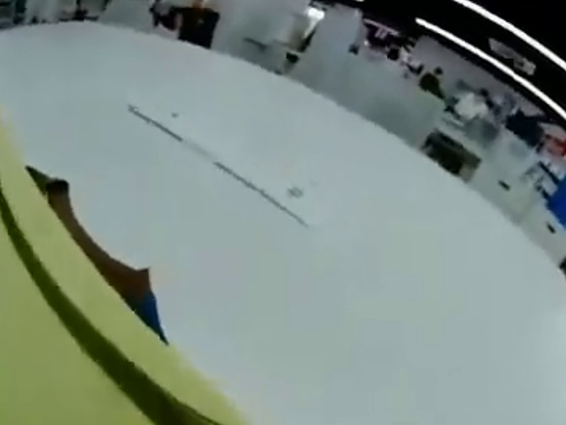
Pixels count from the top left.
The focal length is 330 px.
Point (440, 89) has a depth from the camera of 4.74 m.
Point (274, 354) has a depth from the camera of 0.17 m.
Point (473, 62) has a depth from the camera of 4.58 m.
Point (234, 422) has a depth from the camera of 0.11 m.
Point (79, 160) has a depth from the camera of 0.26 m.
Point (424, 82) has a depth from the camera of 4.79 m.
